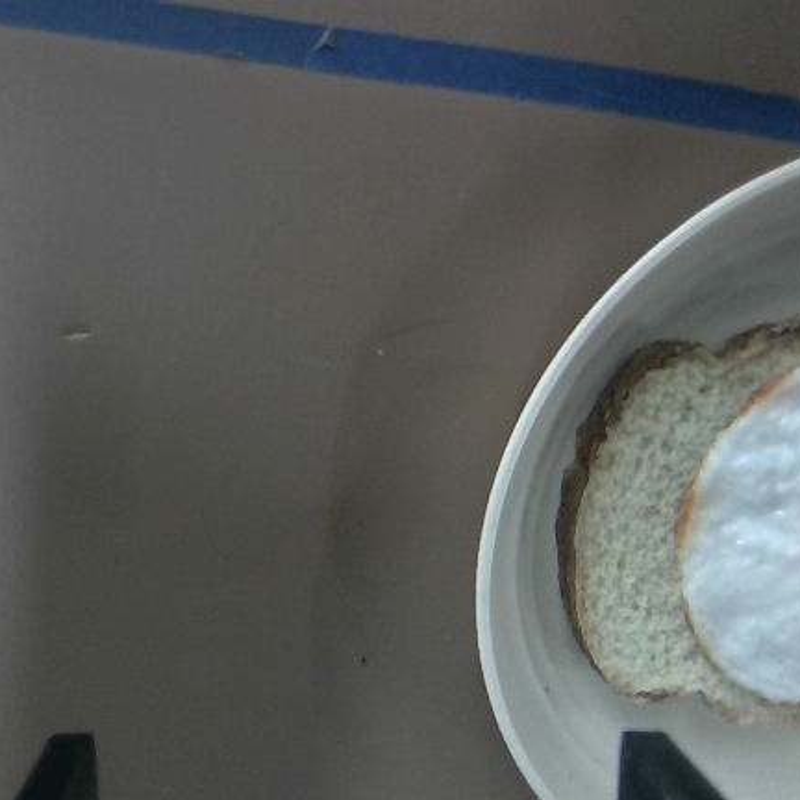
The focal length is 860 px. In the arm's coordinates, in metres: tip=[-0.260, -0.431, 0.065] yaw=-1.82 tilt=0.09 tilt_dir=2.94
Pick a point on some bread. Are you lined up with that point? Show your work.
Bread: pixel (675, 393)
Where the gripper would land: (329, 607)
Gap right in the picture ≈ 0.079 m
Gap up in the picture ≈ 0.059 m
Picture right, in the arm's axes = (cos(yaw), sin(yaw)) = (cos(-1.82), sin(-1.82)) = (-0.247, -0.969)
Picture up, in the arm's axes = (-sin(yaw), cos(yaw)) = (0.969, -0.247)
Move = gap right × picture right + gap up × picture up = 0.079 × (-0.247, -0.969) + 0.059 × (0.969, -0.247) = (0.038, -0.091) m
Target = tip + move = (-0.260, -0.431) + (0.038, -0.091) = (-0.222, -0.522) m
Length of the move = √(0.038² + (-0.091)²) = 0.099 m
Lined up (within 0.02 m)? 0.099 ≥ 0.02, so no
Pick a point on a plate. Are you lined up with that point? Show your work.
Plate: pixel (778, 250)
Where the gripper would land: (329, 607)
Gap right in the picture ≈ 0.107 m
Gap up in the picture ≈ 0.091 m
Picture right, in the arm's axes = (cos(yaw), sin(yaw)) = (cos(-1.82), sin(-1.82)) = (-0.247, -0.969)
Picture up, in the arm's axes = (-sin(yaw), cos(yaw)) = (0.969, -0.247)
Move = gap right × picture right + gap up × picture up = 0.107 × (-0.247, -0.969) + 0.091 × (0.969, -0.247) = (0.062, -0.126) m
Target = tip + move = (-0.260, -0.431) + (0.062, -0.126) = (-0.198, -0.557) m
Length of the move = √(0.062² + (-0.126)²) = 0.140 m
Lined up (within 0.02 m)? 0.140 ≥ 0.02, so no
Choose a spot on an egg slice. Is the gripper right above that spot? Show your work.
Egg slice: pixel (773, 532)
Where the gripper would land: (329, 607)
Gap right in the picture ≈ 0.101 m
Gap up in the picture ≈ 0.028 m
Picture right, in the arm's axes = (cos(yaw), sin(yaw)) = (cos(-1.82), sin(-1.82)) = (-0.247, -0.969)
Picture up, in the arm's axes = (-sin(yaw), cos(yaw)) = (0.969, -0.247)
Move = gap right × picture right + gap up × picture up = 0.101 × (-0.247, -0.969) + 0.028 × (0.969, -0.247) = (0.002, -0.105) m
Target = tip + move = (-0.260, -0.431) + (0.002, -0.105) = (-0.258, -0.536) m
Length of the move = √(0.002² + (-0.105)²) = 0.105 m
Lined up (within 0.02 m)? 0.105 ≥ 0.02, so no
